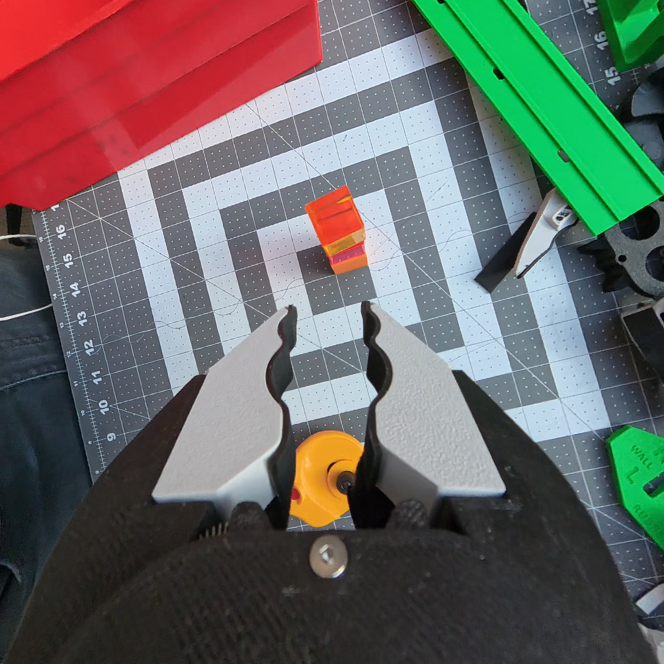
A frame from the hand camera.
[request] What is the depth value of the point at (469, 459)?
[reply] 6.9 centimeters
[request] Judge whether the point at (288, 101) lies more than 40 centimeters away from the camera. Write 1 for yes and 0 for no.
[reply] 0
[request] From the camera's point of view, which is nearer: the point at (69, 342) or the point at (313, 575)?
[reply] the point at (313, 575)
[request] Let me know the depth of the point at (509, 184).
[reply] 22.5 centimeters
[request] Camera distance of the point at (389, 335)?
[reply] 11.0 centimeters
[request] Looking at this photo, what's the depth of the point at (23, 123)?
[reply] 19.2 centimeters
[request] If you measured straight from the point at (313, 575) to the point at (23, 123) with a ruler, what would you get?
[reply] 28.2 centimeters
